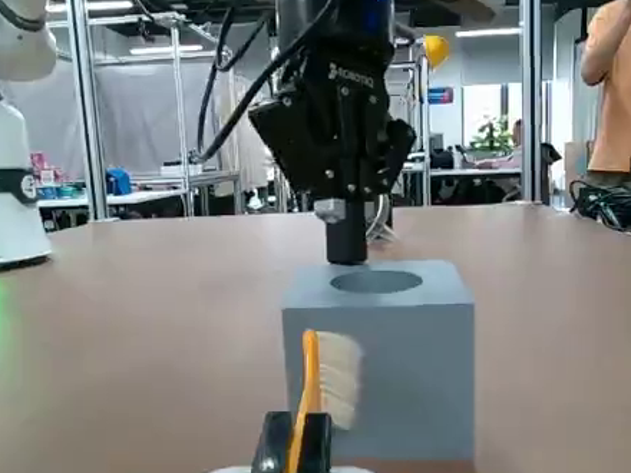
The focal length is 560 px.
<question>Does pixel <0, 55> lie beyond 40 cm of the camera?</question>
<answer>yes</answer>
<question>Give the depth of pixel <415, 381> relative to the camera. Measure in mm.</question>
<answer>257 mm</answer>
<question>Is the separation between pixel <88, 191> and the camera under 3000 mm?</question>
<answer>yes</answer>
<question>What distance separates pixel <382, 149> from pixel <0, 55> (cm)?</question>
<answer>72.7 cm</answer>
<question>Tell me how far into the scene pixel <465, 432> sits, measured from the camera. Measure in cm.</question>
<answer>26.1 cm</answer>
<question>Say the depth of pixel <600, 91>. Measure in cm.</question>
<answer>200.8 cm</answer>
